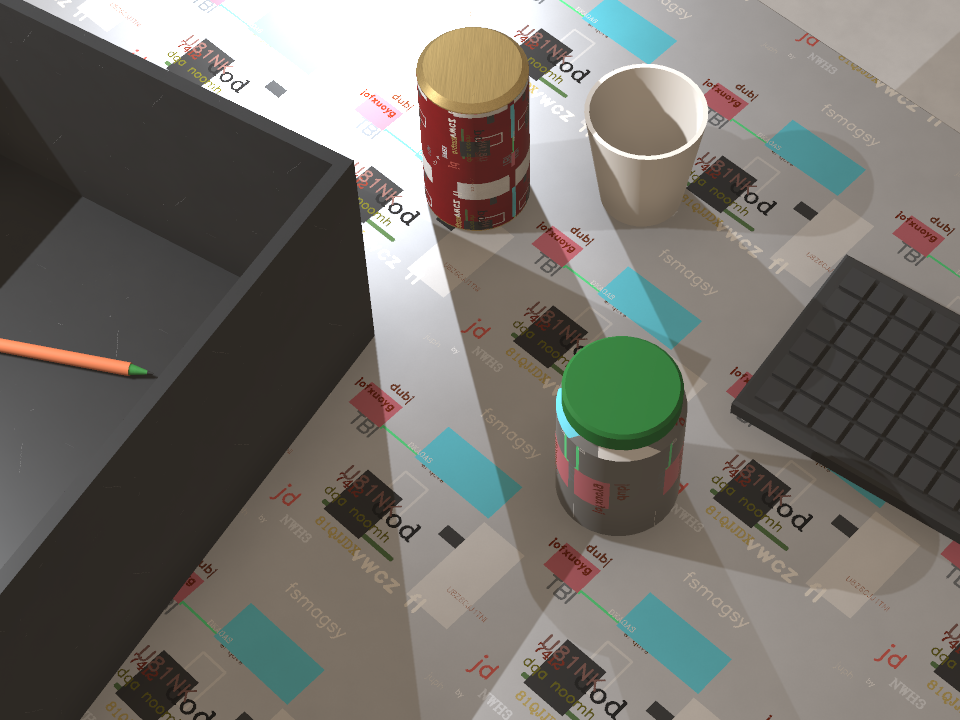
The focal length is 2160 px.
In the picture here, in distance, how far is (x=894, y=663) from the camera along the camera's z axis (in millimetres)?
1175

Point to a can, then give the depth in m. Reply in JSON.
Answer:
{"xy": [474, 127], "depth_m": 1.251}

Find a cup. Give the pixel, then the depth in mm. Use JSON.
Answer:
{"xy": [644, 127], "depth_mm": 1341}

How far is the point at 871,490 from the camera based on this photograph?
1.228m

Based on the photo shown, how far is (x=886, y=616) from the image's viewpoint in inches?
46.87

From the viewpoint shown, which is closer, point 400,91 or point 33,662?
point 33,662

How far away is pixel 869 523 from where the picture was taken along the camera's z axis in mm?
1222

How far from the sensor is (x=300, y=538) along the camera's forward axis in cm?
122.6

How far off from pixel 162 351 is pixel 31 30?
0.204 meters

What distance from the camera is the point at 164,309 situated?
131.1 centimetres

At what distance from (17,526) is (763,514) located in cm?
42.6

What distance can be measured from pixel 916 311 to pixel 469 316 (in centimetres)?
26.7

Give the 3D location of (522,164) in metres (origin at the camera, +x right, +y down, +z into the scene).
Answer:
(0.026, -0.118, 1.306)

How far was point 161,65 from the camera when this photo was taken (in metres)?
1.421

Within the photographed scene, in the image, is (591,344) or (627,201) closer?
(591,344)

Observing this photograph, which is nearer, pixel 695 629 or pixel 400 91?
pixel 695 629

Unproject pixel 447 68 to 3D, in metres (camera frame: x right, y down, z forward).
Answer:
(-0.019, -0.169, 1.254)

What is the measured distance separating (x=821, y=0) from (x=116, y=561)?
69.65 inches

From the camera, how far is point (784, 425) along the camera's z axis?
124.3 cm
